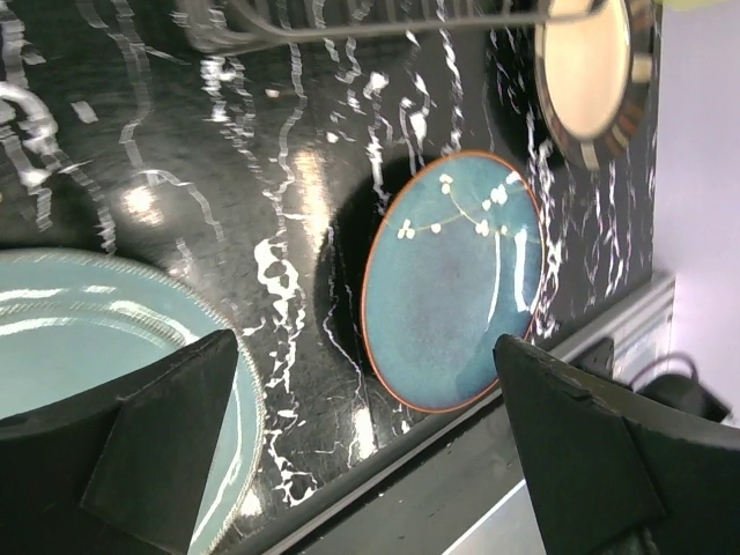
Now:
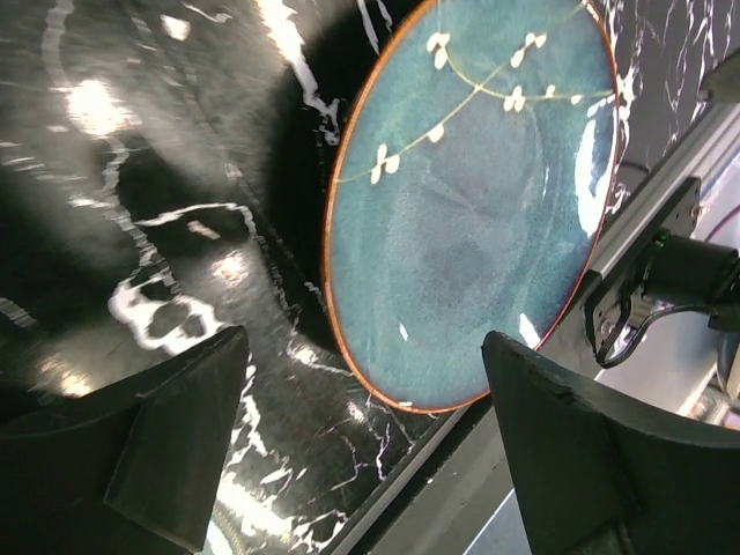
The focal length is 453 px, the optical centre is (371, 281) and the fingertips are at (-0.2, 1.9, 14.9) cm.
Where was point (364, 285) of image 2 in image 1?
[380, 293]
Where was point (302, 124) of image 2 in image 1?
[369, 198]
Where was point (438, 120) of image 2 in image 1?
[438, 221]
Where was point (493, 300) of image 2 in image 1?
[452, 351]
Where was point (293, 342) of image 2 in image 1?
[327, 320]
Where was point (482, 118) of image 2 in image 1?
[463, 231]
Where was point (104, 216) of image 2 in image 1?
[271, 204]
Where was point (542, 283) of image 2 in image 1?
[486, 354]
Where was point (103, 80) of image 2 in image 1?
[297, 148]
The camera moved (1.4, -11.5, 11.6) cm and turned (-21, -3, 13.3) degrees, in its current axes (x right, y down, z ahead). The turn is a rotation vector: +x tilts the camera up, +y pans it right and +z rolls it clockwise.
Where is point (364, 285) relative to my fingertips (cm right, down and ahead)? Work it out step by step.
In image 1: (380, 293)
Lens distortion: small
With the camera's turn undone = (380, 293) rotated by (21, 3, -13.3) degrees = (388, 117)
Disparity in y = 117 - 285 = -168 px
Pixels from centre = 117 - 281 = -164 px
Depth = (focal length * move down - pixels from centre * move ahead) / disparity = (453 * (-11.5) - (-164) * 11.6) / (-168) = (-5209.5 - (-1902.4)) / (-168) = -3307.1 / (-168) = 19.7 cm
Right of the camera = (x - centre x) * depth / focal length = (364 - 371) * 19.7 / 453 = -0.3 cm
Down from the camera = (y - centre y) * depth / focal length = (285 - 281) * 19.7 / 453 = 0.2 cm
Offset = (right, down, depth) - fingertips = (-0.3, 0.2, 19.7) - (-0.2, 1.9, 14.9) = (-0.1, -1.7, 4.8) cm
Would the fingertips close on that exact spot? no
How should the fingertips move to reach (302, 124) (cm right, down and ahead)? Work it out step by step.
In image 1: (369, 198)
Lens distortion: small
With the camera's turn undone = (369, 198) rotated by (21, 3, -13.3) degrees = (351, 7)
Disparity in y = 7 - 124 = -117 px
Pixels from centre = 7 - 281 = -274 px
Depth = (focal length * move down - pixels from centre * move ahead) / disparity = (453 * (-11.5) - (-274) * 11.6) / (-117) = (-5209.5 - (-3178.4)) / (-117) = -2031.1 / (-117) = 17.4 cm
Right of the camera = (x - centre x) * depth / focal length = (302 - 371) * 17.4 / 453 = -2.7 cm
Down from the camera = (y - centre y) * depth / focal length = (124 - 281) * 17.4 / 453 = -6.0 cm
Offset = (right, down, depth) - fingertips = (-2.7, -6.0, 17.4) - (-0.2, 1.9, 14.9) = (-2.5, -7.9, 2.5) cm
Would the fingertips close on that exact spot? no
